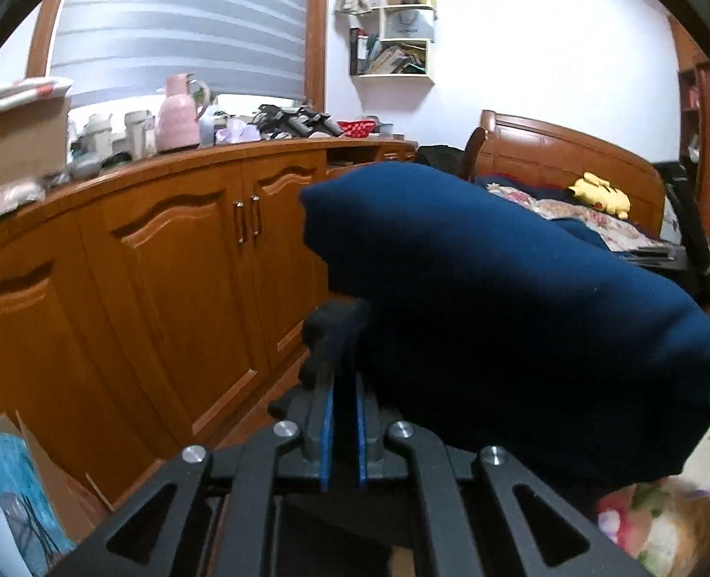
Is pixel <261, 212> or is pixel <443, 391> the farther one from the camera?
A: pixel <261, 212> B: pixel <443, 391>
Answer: A
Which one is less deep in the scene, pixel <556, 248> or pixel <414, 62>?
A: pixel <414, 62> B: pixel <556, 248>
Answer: B
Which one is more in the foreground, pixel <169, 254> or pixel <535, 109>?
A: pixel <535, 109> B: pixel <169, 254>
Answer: B
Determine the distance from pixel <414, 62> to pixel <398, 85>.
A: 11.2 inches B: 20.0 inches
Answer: A
